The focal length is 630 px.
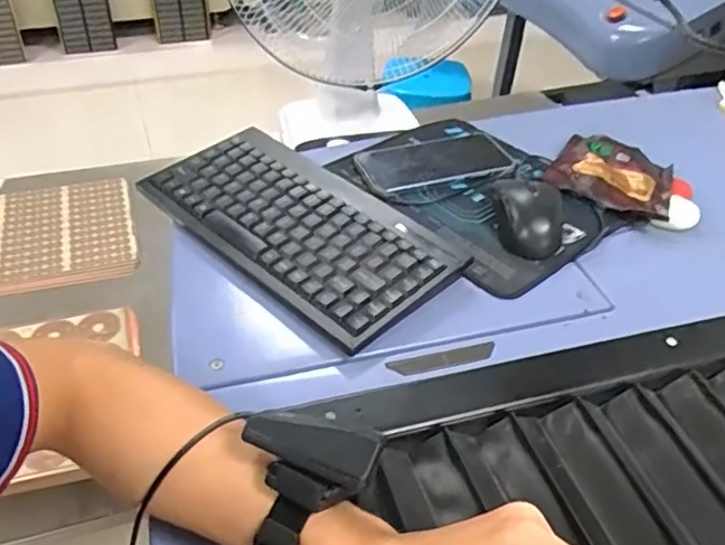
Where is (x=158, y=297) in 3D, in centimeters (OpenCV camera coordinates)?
(-28.2, 3.5, 85.4)

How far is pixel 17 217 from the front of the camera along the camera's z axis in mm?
1015

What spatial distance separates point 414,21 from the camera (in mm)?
1061

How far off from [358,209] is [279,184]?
8.5 cm

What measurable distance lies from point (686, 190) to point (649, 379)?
0.978 feet

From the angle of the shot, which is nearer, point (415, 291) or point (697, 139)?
point (415, 291)

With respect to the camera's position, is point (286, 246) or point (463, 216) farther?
point (463, 216)

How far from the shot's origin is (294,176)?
603 millimetres

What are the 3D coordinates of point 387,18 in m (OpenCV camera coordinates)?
(0.041, -0.420, 1.050)

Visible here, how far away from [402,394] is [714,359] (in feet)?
0.83

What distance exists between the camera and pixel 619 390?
0.47 meters

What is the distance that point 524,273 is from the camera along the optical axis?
554mm

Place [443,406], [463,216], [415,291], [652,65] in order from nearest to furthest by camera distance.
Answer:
[443,406], [415,291], [463,216], [652,65]

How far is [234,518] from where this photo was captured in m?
0.33

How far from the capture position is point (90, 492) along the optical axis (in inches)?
32.75

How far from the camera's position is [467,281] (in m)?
0.55

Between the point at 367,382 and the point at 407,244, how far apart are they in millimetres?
136

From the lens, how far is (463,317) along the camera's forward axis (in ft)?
1.67

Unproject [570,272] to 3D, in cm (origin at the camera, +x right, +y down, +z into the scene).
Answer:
(18.2, 0.0, 55.8)

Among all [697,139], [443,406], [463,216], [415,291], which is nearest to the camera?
[443,406]

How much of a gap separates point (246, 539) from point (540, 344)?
0.897ft

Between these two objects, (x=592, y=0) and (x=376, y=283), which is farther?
(x=592, y=0)

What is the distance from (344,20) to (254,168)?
55.5 cm
